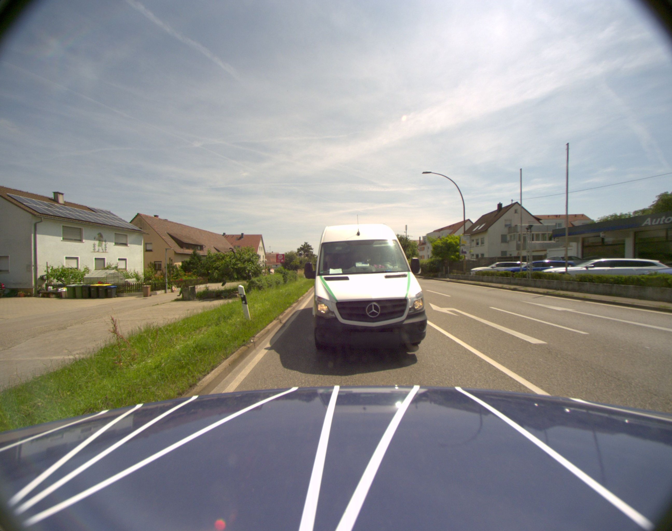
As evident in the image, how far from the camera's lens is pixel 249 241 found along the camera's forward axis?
7098 cm

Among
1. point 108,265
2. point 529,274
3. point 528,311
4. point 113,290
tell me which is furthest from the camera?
point 108,265

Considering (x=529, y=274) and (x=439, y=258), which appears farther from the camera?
(x=439, y=258)

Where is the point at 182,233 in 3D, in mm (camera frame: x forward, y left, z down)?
(41775, 27343, -6044)

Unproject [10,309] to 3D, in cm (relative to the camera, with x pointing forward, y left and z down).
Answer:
(1448, 2005, 255)

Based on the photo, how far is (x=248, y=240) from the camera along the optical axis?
71334mm

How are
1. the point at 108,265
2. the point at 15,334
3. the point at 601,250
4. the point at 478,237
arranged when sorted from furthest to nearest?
the point at 478,237, the point at 108,265, the point at 601,250, the point at 15,334

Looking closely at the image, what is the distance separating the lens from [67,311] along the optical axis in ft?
46.3

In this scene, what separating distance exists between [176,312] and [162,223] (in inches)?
1365

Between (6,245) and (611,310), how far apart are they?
123 feet

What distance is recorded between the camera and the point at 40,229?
19371 mm

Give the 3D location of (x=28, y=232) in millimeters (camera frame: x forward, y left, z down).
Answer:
(18929, 24758, -2839)

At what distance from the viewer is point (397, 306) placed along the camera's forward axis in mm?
3673

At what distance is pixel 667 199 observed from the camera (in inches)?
1274

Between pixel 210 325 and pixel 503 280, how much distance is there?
16742 mm

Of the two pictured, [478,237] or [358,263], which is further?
[478,237]

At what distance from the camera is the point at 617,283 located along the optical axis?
29.8 feet

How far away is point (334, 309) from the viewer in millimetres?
3586

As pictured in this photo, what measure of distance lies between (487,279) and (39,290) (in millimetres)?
35189

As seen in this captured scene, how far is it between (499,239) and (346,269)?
146 feet

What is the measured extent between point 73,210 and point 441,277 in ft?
125

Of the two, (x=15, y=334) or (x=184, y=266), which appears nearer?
(x=15, y=334)

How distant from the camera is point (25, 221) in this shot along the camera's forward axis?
62.0ft
